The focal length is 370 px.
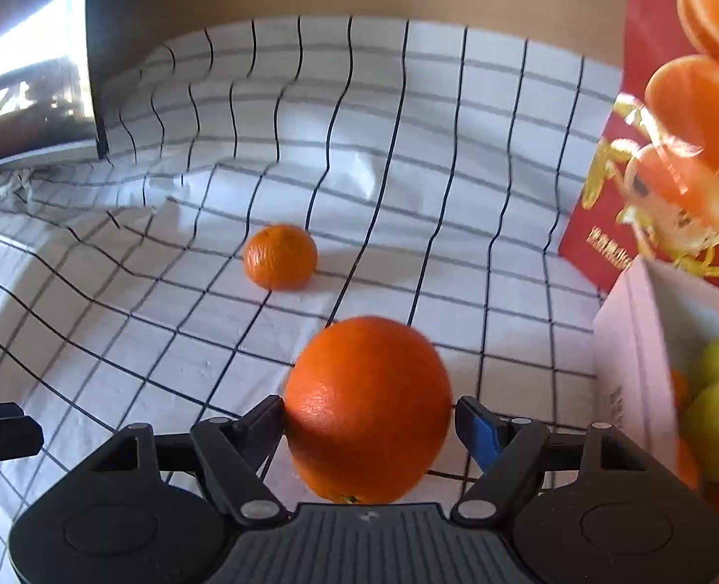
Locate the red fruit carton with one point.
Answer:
[611,219]

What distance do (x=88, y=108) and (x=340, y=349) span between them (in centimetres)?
27.4

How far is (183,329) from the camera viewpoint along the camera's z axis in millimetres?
222

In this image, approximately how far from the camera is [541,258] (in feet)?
0.885

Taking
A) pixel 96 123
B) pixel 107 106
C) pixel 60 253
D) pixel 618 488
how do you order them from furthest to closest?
pixel 107 106 > pixel 60 253 > pixel 96 123 > pixel 618 488

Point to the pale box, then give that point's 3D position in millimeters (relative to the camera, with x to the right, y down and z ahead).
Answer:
(631, 377), at (138, 41, 145)

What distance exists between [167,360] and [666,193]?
1.107ft

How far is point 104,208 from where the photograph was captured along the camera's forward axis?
28.1cm

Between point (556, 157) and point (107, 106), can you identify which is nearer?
point (556, 157)

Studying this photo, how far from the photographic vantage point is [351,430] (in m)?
0.103

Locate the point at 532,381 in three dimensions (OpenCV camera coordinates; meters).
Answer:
(0.101, 0.051, 0.193)

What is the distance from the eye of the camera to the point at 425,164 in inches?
10.09

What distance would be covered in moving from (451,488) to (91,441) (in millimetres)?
204

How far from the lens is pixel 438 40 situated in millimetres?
235

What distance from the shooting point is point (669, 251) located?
181mm

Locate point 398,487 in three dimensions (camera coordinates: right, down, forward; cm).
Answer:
(1.2, 6.4, 10.7)

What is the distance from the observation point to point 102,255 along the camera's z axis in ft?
0.825

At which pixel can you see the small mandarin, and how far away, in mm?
(280, 257), 221 mm

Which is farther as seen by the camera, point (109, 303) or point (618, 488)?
point (109, 303)

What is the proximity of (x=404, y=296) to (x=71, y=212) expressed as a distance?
319mm
